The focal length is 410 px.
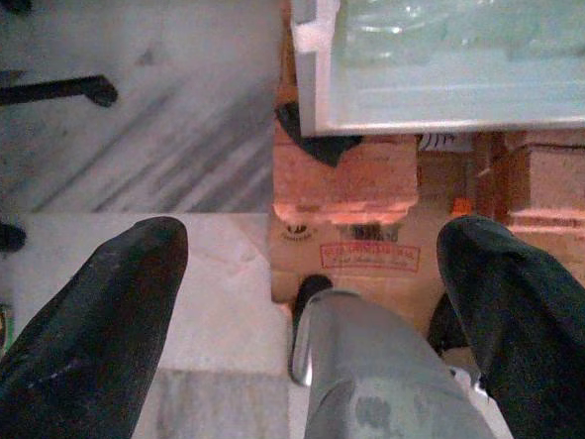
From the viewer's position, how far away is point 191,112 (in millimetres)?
800

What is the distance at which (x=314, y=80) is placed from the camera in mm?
392

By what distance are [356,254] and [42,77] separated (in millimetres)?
752

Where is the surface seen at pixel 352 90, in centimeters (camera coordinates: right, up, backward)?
(7.4, 16.0, -50.1)

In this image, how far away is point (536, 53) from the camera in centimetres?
49.1

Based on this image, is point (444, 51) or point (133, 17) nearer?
point (444, 51)

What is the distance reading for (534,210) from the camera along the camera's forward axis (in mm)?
539

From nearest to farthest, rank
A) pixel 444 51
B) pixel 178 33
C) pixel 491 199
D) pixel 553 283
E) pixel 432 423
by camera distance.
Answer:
pixel 553 283 → pixel 432 423 → pixel 444 51 → pixel 491 199 → pixel 178 33

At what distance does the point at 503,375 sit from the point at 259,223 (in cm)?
66.9

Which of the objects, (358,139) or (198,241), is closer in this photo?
(358,139)

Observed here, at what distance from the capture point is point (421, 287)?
2.283ft

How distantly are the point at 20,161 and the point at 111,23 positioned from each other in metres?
0.34

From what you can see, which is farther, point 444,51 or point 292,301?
point 292,301

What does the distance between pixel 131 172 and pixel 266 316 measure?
0.39 meters

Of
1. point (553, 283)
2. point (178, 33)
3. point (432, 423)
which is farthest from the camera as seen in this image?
point (178, 33)

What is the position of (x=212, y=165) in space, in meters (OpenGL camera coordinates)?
(-0.154, 0.102, -0.770)

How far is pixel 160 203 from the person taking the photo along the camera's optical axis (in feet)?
2.52

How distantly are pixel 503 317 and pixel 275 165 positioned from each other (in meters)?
0.50

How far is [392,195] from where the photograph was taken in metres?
0.55

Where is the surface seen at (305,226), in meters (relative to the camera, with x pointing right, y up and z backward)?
(0.022, -0.013, -0.723)

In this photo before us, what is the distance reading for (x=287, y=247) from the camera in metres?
0.72

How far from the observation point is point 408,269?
0.70 metres

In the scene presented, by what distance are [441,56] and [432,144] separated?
0.25 metres
